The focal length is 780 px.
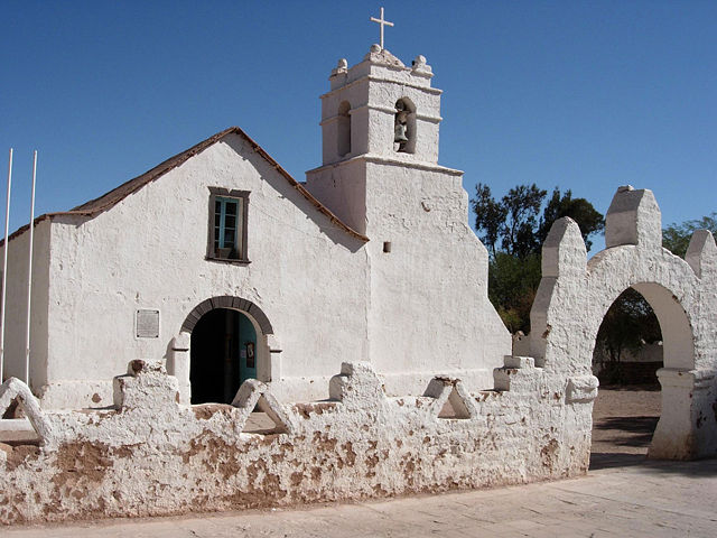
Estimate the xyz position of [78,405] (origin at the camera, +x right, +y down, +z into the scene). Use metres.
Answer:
(-4.66, 2.27, 13.00)

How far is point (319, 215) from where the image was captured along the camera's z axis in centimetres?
1563

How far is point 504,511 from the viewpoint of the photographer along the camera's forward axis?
7.16 meters

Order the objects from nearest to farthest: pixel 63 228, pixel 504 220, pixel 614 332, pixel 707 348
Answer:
pixel 707 348 < pixel 63 228 < pixel 614 332 < pixel 504 220

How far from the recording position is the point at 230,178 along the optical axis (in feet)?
48.5

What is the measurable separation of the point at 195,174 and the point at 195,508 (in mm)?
9061

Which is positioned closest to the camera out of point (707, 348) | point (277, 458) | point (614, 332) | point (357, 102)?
point (277, 458)

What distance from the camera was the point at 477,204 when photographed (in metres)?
46.2

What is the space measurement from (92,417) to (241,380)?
1010 cm

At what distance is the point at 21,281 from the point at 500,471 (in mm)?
9885

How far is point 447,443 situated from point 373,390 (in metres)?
1.06

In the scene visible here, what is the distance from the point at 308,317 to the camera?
15297 millimetres

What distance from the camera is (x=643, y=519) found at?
281 inches

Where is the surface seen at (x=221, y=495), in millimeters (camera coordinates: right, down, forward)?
(-1139, 1883, 6473)

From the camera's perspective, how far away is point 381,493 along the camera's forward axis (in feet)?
24.0

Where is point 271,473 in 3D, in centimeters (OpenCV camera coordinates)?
(-75, 176, 673)

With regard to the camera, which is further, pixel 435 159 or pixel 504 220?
pixel 504 220

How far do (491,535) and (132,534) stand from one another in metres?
2.82

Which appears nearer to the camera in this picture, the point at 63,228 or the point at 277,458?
the point at 277,458

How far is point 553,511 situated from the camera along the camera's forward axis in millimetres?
7266

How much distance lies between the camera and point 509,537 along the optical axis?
249 inches

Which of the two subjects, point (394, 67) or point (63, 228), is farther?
point (394, 67)

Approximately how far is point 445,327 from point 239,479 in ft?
36.2
